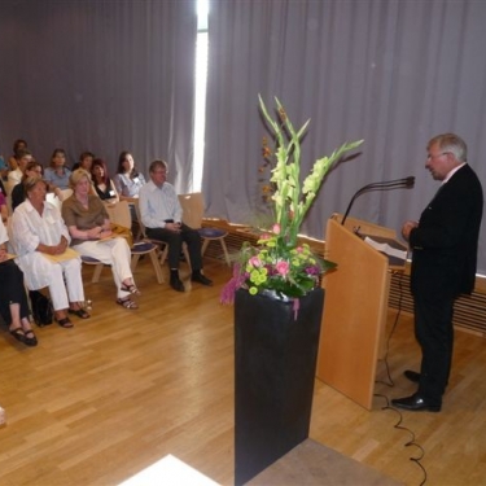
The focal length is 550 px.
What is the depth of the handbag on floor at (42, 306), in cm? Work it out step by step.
Edges: (38, 290), (45, 326)
Actual size ≈ 28.2 cm
Size in the image = √((45 − 38)² + (326 − 290)²) = 37 px
Distance from the camera = focal length × actual size ÷ size in the image = 550 × 28.2 ÷ 37 = 419.2 cm
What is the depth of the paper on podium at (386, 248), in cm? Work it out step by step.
Edges: (368, 235), (402, 265)
Actual size ≈ 26.1 cm
Size in the image = √((402 − 368)² + (265 − 235)²) = 45 px
Distance from the camera = focal length × actual size ÷ size in the image = 550 × 26.1 ÷ 45 = 319.0 cm
